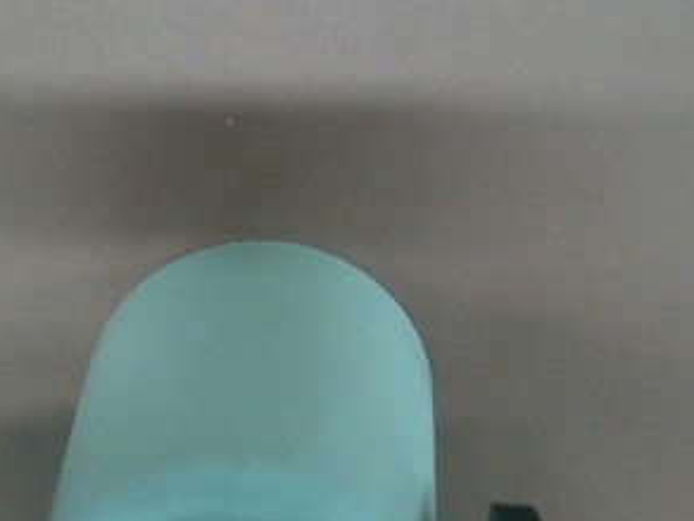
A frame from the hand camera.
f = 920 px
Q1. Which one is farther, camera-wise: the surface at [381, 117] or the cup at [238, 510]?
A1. The surface at [381, 117] is the farther one.

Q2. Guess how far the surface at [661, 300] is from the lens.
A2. 8.0 inches from the camera.

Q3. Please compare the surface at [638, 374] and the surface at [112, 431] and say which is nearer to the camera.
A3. the surface at [112, 431]

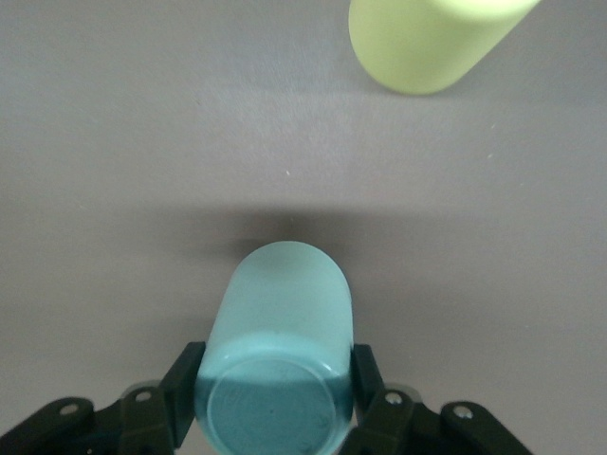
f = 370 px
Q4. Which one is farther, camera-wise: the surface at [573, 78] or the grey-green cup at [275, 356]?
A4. The surface at [573, 78] is the farther one.

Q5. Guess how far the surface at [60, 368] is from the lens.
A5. 9.2 inches from the camera.

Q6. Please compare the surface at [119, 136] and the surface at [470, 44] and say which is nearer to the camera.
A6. the surface at [470, 44]

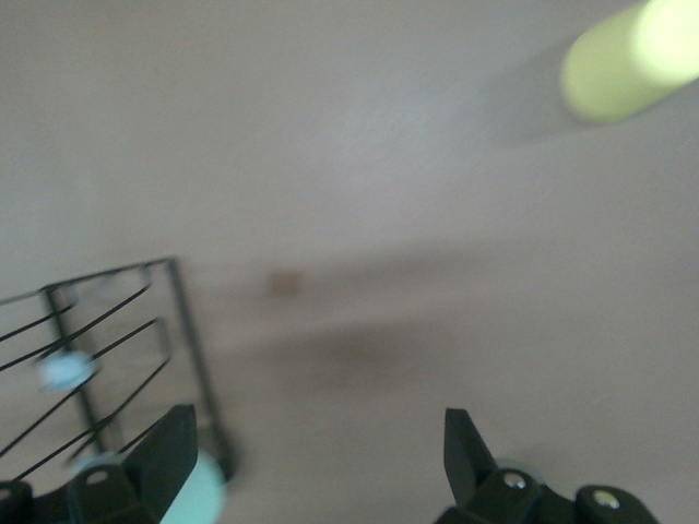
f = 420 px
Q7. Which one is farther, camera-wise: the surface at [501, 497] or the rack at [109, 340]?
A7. The rack at [109, 340] is the farther one.

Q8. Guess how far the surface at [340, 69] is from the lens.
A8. 13.8 inches from the camera.

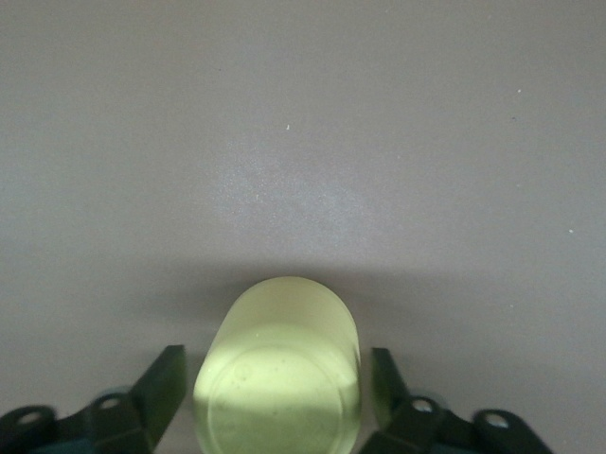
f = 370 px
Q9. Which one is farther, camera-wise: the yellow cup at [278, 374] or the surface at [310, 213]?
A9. The surface at [310, 213] is the farther one.

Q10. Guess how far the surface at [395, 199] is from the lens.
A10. 8.0 inches from the camera.

